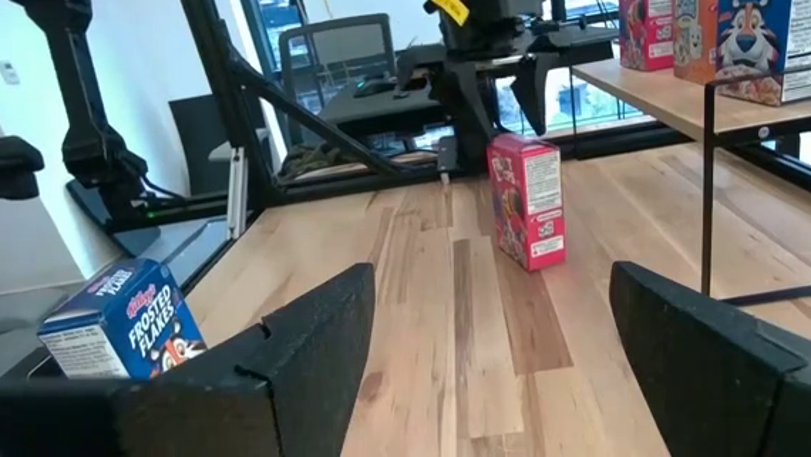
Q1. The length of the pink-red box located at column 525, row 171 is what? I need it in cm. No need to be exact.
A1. ~13 cm.

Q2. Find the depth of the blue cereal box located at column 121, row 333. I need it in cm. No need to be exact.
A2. ~28 cm.

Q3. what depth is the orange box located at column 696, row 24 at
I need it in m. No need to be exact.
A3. ~0.43 m.

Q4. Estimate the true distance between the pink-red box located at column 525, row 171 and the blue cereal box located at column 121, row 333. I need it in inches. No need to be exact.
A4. ~13 in.

